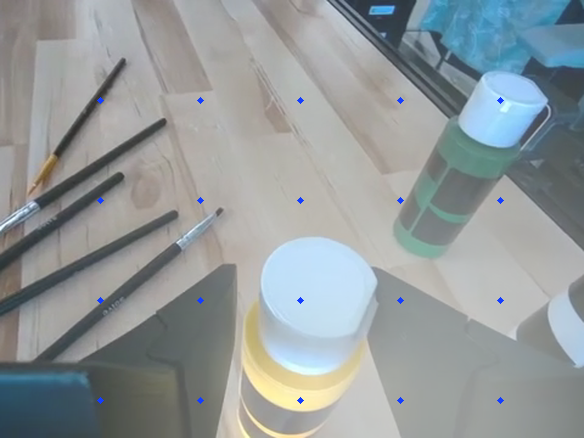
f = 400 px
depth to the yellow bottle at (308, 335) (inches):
3.2
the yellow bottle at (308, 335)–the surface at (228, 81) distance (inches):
11.3
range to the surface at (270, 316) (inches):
3.3
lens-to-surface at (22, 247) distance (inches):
7.4
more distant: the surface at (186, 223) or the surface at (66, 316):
surface at (186, 223)
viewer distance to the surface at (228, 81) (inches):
12.8
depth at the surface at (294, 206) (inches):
9.5
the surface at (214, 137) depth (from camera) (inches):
10.8
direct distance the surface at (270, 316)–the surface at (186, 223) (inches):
5.8
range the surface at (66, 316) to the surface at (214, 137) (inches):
6.0
